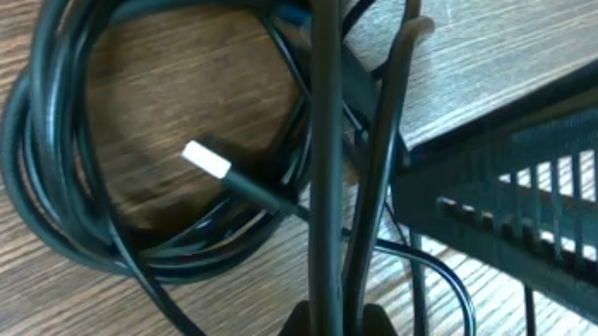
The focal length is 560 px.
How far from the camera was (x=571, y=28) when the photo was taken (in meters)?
0.241

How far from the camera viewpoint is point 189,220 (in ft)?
0.522

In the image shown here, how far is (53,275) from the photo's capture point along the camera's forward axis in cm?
14.4

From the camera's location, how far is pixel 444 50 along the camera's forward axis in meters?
0.201

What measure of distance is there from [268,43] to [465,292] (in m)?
0.129

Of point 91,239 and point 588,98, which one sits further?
point 91,239

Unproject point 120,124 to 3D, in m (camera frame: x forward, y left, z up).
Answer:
(0.145, 0.045, 0.011)

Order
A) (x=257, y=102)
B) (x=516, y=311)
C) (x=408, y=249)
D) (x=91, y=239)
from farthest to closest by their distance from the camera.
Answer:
(x=516, y=311)
(x=408, y=249)
(x=257, y=102)
(x=91, y=239)

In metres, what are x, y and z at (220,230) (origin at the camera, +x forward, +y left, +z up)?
(0.161, 0.022, -0.017)

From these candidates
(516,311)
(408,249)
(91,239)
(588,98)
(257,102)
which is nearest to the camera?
(588,98)

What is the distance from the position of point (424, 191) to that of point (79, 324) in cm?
9.6

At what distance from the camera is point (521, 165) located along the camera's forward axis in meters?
0.127

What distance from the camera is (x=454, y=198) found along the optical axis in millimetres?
142

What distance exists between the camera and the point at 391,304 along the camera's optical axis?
0.211 metres

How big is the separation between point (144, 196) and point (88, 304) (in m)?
0.031

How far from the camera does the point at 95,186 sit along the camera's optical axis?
135 mm

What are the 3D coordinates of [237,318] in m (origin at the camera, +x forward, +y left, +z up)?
(0.176, 0.018, -0.046)

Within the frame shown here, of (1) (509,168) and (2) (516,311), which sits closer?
(1) (509,168)

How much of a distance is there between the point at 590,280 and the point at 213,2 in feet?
0.380

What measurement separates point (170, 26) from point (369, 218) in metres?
0.079

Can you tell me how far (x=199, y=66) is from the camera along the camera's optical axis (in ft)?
0.502

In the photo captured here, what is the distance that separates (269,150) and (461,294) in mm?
106

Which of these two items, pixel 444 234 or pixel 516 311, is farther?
pixel 516 311
